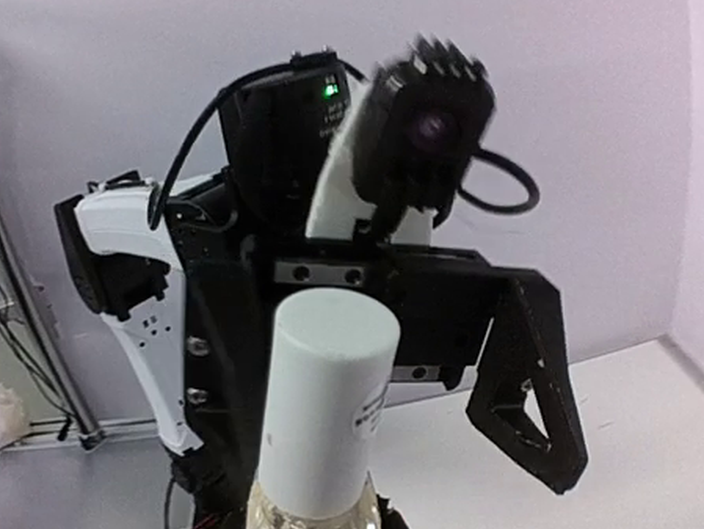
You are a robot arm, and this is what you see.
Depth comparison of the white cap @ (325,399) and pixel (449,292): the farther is pixel (449,292).
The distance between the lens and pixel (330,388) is 6.8 cm.
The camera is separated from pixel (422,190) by 18.5 cm.
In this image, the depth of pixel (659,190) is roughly 77.7 cm.
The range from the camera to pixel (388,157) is 17.3 cm.
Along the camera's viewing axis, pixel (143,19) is 59.1 cm out.
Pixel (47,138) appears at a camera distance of 63.5 cm.
